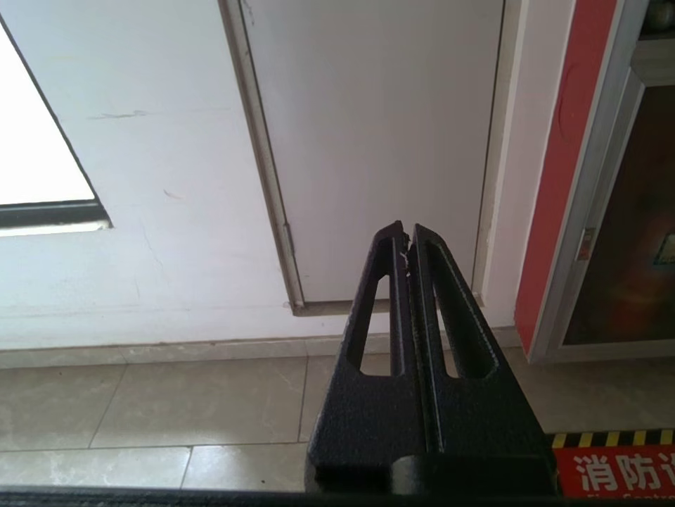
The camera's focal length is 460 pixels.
Please tell me the depth of the surface at (x=181, y=201) as seen from the camera.
A: 21.7 inches B: 45.2 inches
=> B: 45.2 inches
Please tell me the depth of the surface at (x=671, y=229) as seen from the camera.
A: 8.5 inches B: 36.1 inches C: 4.1 inches D: 17.6 inches
=> B: 36.1 inches
Please tell me the depth of the surface at (x=361, y=89) as seen from the camera.
A: 38.2 inches B: 56.9 inches
=> A: 38.2 inches
Please tell me the depth of the surface at (x=413, y=206) as seen from the camera.
A: 45.4 inches B: 76.5 inches
=> A: 45.4 inches
Please tell me the depth of the surface at (x=610, y=417) as seen from the camera.
A: 88.4 inches B: 166.7 inches C: 314.4 inches D: 46.8 inches
=> D: 46.8 inches
